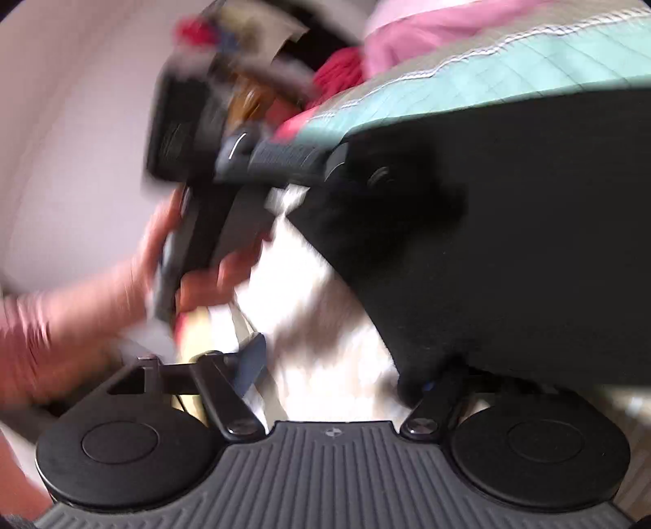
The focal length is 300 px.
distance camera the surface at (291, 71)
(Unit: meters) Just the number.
2.060
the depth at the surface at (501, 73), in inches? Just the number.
5.0
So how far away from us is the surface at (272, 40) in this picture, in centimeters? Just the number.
176.7
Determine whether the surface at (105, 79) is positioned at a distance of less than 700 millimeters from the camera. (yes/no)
no
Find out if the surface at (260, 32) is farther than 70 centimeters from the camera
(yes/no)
yes
